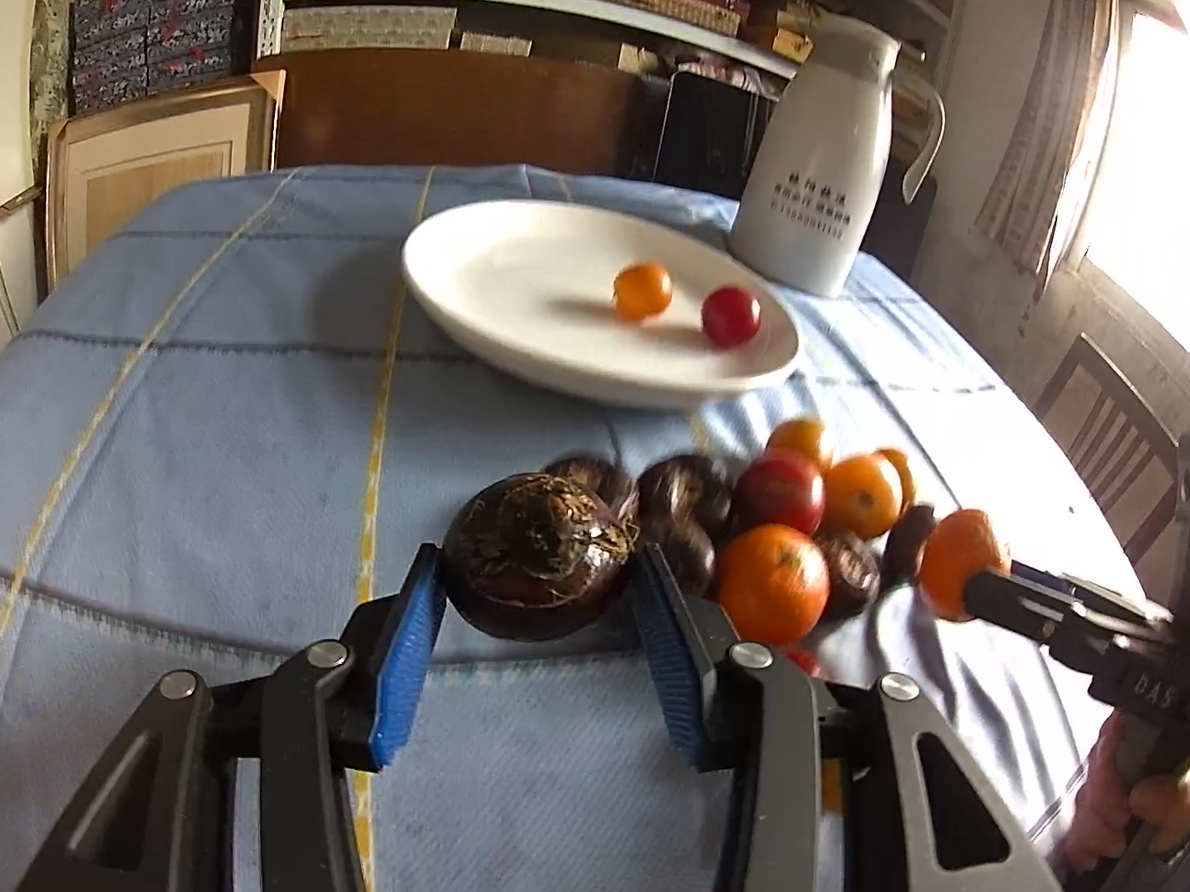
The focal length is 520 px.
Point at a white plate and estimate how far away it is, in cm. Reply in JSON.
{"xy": [514, 279], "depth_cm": 33.7}
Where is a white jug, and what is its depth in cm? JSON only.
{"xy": [811, 192], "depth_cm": 40.0}
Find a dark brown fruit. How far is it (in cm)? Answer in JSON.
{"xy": [537, 550], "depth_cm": 10.5}
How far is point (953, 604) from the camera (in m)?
0.14
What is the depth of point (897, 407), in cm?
32.6
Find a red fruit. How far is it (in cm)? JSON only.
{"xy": [779, 489], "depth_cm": 18.8}
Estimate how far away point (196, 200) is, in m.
0.41
